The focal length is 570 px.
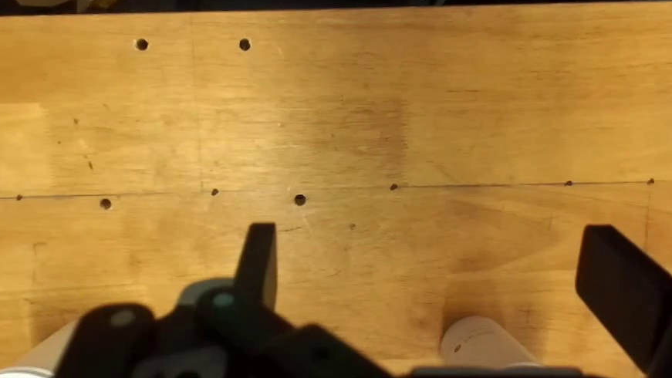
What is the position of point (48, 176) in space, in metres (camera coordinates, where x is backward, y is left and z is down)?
(-0.452, 0.232, -0.010)

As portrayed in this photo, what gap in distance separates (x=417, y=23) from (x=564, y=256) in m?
0.230

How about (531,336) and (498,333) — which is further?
(531,336)

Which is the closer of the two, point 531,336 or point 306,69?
point 306,69

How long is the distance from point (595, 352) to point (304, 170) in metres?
0.299

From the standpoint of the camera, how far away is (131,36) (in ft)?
1.410

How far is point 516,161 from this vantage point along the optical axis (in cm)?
46.1

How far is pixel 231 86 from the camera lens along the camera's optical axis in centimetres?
44.1

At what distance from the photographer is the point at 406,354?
497mm

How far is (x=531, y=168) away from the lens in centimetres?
46.3

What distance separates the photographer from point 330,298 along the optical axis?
48.3 cm

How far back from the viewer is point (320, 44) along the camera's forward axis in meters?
0.436

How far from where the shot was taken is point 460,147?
457 mm

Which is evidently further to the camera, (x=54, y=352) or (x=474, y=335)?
(x=474, y=335)

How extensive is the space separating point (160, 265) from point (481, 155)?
0.279 metres

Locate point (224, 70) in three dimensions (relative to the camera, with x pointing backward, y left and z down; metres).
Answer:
(-0.438, 0.087, -0.093)

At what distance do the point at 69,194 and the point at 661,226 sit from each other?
19.19 inches

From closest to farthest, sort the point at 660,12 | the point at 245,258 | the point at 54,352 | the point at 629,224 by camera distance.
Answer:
the point at 245,258 → the point at 54,352 → the point at 660,12 → the point at 629,224

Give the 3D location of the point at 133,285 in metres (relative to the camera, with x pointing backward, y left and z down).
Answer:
(-0.475, 0.170, 0.080)

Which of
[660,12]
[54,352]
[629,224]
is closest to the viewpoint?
[54,352]

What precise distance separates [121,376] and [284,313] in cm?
40.0

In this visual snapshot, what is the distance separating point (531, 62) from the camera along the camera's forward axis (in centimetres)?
44.4

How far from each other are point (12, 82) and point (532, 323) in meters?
0.469
